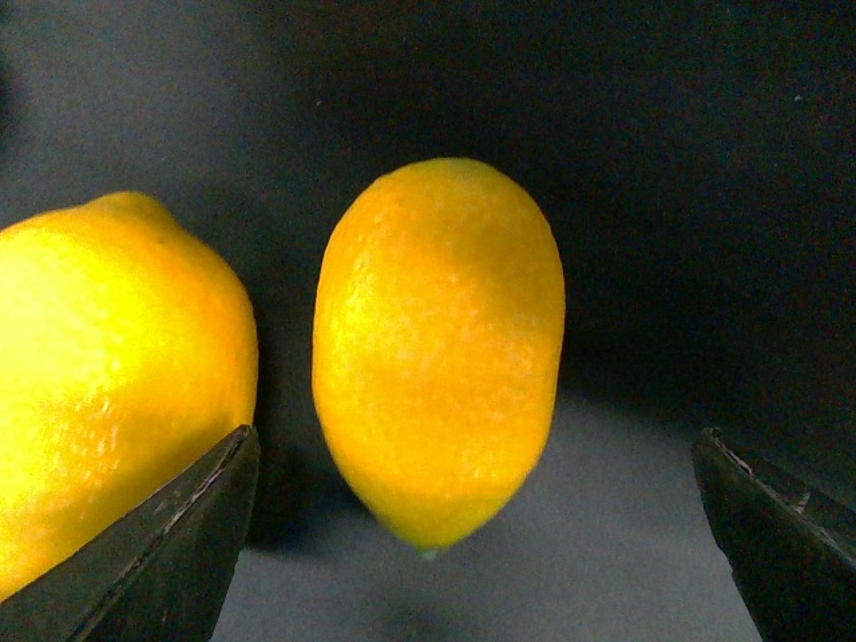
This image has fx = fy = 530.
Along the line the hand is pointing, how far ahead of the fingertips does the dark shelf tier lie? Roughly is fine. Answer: Approximately 73 mm.
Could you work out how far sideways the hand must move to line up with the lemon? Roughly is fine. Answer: Should be 6 mm to the left.
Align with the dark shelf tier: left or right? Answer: Pretty sure it's right.
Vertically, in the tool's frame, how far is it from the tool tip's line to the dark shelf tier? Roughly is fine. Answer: I'd say 37 mm up.
